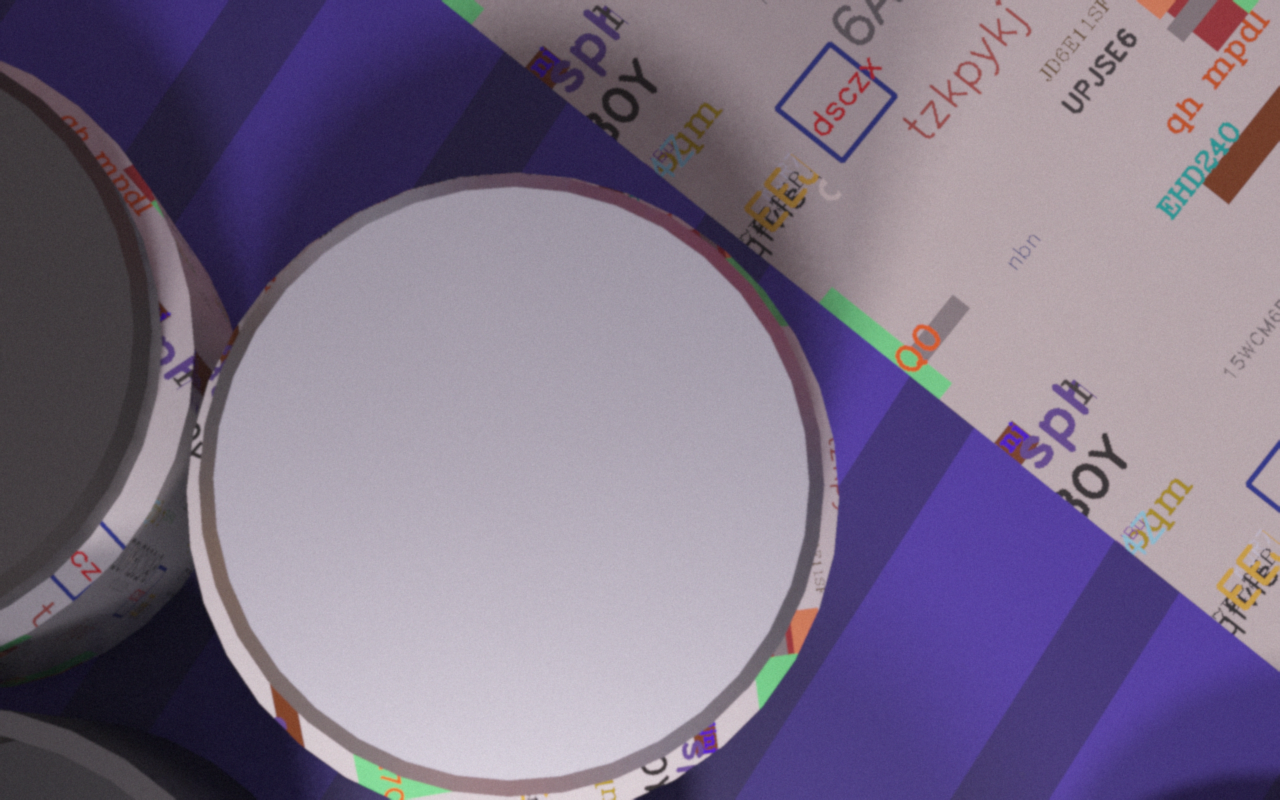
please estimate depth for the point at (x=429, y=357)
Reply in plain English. Along the camera's viewing axis, the point at (x=429, y=357) is 41 cm out.
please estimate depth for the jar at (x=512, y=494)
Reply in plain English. Along the camera's viewing axis, the jar at (x=512, y=494) is 41 cm out.
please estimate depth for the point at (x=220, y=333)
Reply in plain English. Along the camera's viewing axis, the point at (x=220, y=333) is 48 cm out.
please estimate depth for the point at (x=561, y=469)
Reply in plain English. Along the camera's viewing axis, the point at (x=561, y=469) is 41 cm out.
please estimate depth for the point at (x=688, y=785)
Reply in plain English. Along the camera's viewing axis, the point at (x=688, y=785) is 51 cm out.
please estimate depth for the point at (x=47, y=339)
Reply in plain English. Along the camera's viewing axis, the point at (x=47, y=339) is 42 cm out.
